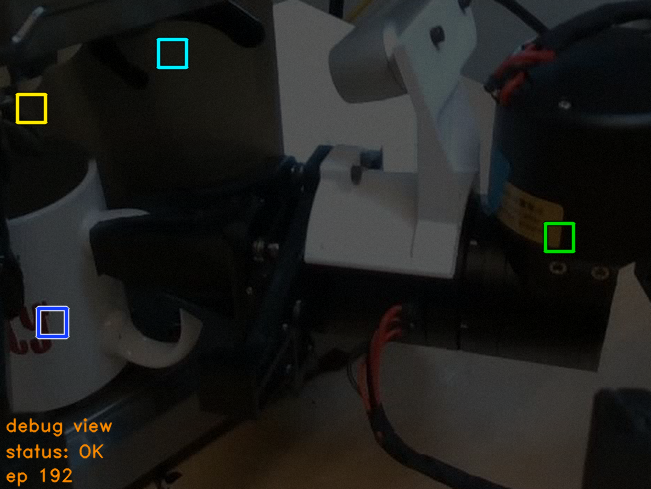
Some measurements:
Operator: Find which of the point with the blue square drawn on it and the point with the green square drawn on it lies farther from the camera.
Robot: the point with the blue square drawn on it
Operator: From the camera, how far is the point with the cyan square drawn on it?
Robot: That's 44.7 centimetres.
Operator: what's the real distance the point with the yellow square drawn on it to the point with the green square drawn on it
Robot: They're about 24.8 centimetres apart.
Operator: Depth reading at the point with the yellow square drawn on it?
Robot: Estimated at 38.3 centimetres.
